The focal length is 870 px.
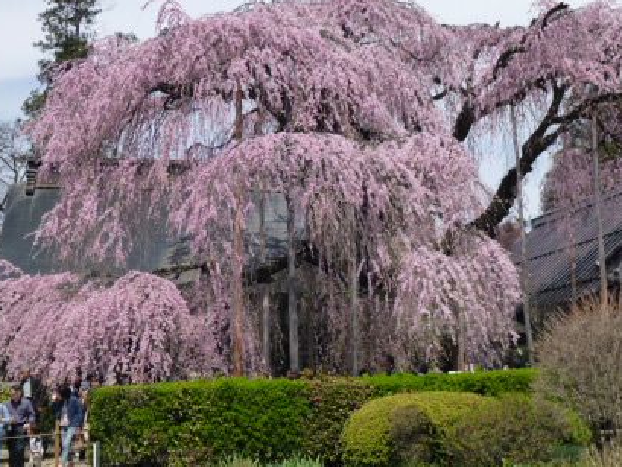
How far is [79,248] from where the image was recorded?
1595cm

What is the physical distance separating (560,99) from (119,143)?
909 cm

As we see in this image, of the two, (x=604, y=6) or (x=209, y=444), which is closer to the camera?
(x=209, y=444)

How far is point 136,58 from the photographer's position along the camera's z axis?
15.4 meters

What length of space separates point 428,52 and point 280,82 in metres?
4.40

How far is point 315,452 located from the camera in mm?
12110

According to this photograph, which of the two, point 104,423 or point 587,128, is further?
point 587,128

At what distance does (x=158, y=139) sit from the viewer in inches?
614

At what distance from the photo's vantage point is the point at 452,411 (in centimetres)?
1067

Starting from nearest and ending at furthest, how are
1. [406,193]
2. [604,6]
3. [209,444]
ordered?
[209,444], [406,193], [604,6]

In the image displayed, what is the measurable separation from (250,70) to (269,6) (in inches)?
70.4

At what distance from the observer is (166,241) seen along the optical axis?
18020 mm

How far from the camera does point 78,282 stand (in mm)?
15818

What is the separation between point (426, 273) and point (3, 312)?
8.05 m

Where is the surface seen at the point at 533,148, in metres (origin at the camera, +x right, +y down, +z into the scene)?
(4.78, -1.83, 18.57)

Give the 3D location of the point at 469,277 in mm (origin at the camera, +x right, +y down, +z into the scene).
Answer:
(2619, 730, 14309)

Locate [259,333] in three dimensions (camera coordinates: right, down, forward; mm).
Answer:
(-922, 1789, 15454)

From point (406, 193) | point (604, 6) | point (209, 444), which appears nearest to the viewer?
point (209, 444)

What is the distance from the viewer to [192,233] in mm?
14406

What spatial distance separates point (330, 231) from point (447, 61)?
6.09 meters

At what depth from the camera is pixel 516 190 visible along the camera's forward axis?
1871 centimetres

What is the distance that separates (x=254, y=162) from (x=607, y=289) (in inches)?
411

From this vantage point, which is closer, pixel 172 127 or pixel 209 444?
pixel 209 444
